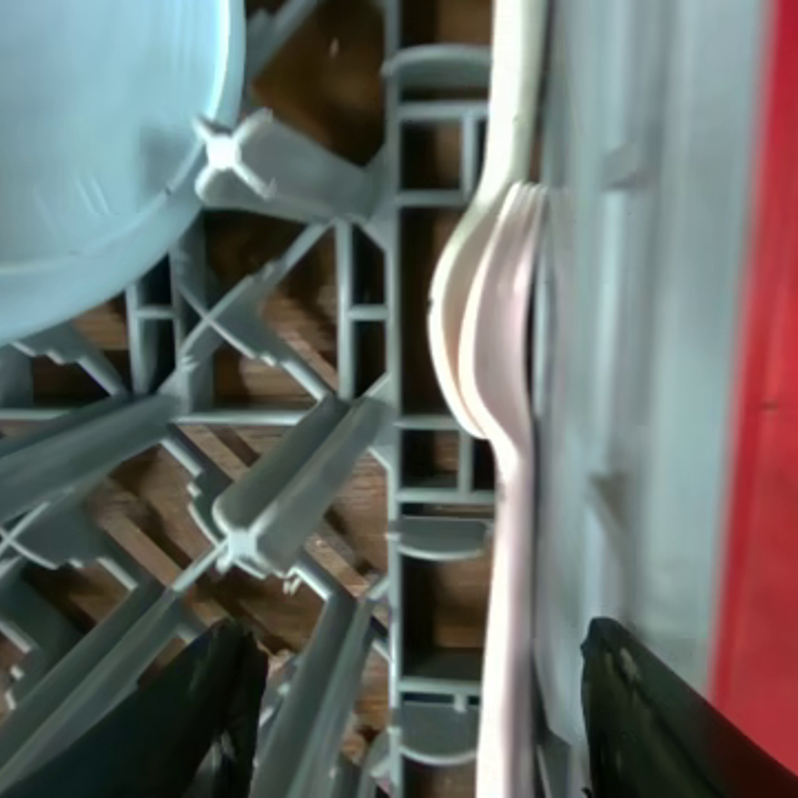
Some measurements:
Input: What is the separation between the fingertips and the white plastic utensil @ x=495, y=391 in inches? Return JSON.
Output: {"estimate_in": 2.9}
